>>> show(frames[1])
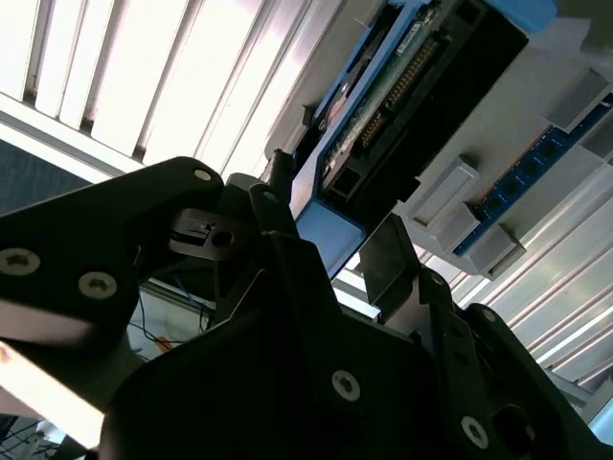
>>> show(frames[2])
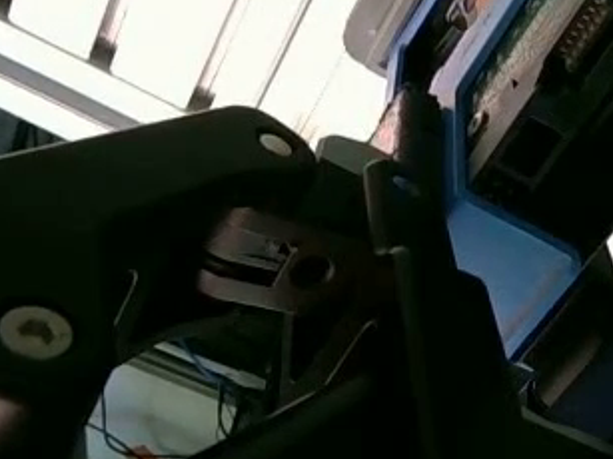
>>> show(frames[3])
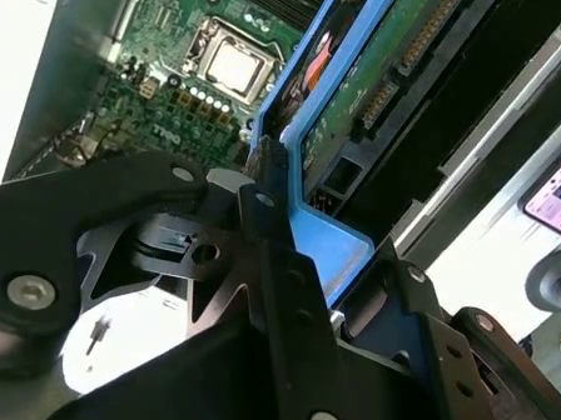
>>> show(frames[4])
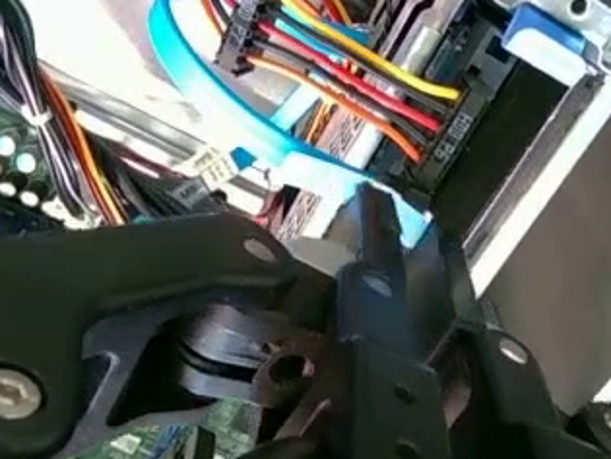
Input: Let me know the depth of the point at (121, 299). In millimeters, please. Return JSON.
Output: {"answer_mm": 89}
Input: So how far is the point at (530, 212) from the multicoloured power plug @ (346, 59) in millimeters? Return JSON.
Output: {"answer_mm": 53}
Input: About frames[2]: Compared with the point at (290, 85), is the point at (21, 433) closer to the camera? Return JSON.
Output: {"answer": true}
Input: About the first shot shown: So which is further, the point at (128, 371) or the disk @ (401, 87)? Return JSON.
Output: {"answer": "disk @ (401, 87)"}
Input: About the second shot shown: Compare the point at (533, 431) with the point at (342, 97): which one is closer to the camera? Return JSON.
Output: {"answer": "point at (533, 431)"}
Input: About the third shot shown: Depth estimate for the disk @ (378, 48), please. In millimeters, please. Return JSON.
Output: {"answer_mm": 129}
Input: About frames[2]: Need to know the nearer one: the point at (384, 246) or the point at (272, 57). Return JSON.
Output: {"answer": "point at (384, 246)"}
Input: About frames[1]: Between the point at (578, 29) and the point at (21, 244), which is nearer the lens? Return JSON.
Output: {"answer": "point at (21, 244)"}
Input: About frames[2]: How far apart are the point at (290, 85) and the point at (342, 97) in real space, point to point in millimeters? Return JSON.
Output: {"answer_mm": 20}
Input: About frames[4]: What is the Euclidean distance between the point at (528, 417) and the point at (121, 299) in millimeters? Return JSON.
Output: {"answer_mm": 57}
